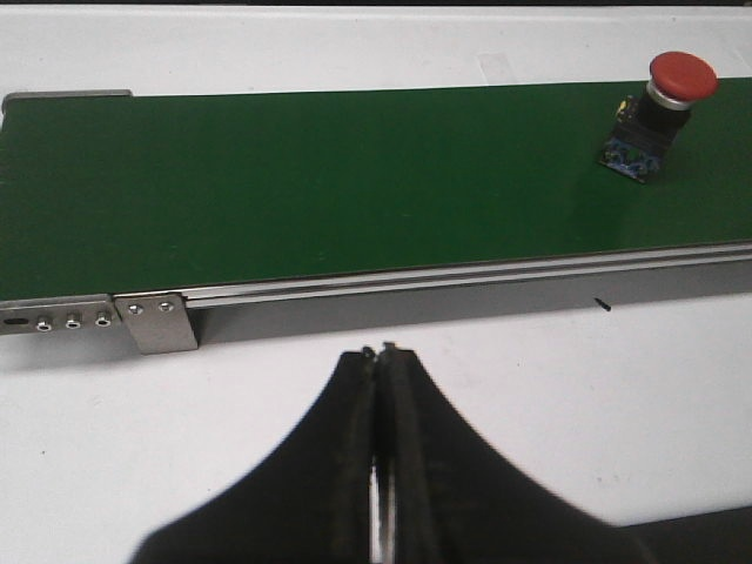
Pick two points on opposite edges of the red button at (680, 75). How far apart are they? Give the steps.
Actual span ≈ 3.8 cm
Edges: (650, 65), (715, 87)
Apparent span = √((715 - 650)² + (87 - 65)²) = 69 px
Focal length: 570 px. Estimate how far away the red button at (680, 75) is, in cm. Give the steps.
Depth = focal length · actual span / apparent span = 570 · 3.8 / 69 = 31.4 cm
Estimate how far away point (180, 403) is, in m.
0.342
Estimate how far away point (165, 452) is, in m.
0.327
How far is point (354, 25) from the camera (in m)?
0.556
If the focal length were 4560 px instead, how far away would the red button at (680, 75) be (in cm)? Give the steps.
Depth = focal length · actual span / apparent span = 4560 · 3.8 / 69 = 251.1 cm
